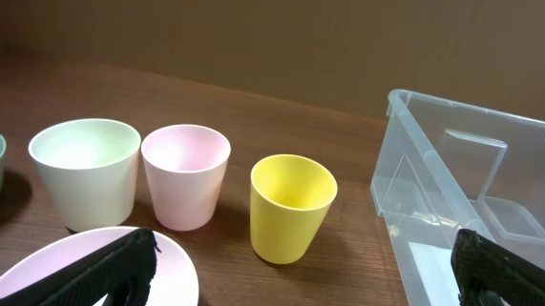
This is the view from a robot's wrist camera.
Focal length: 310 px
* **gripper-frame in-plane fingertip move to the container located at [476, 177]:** 241 mm to the right and 174 mm down
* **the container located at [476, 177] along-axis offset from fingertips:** 294 mm
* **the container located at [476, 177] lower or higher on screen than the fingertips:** higher
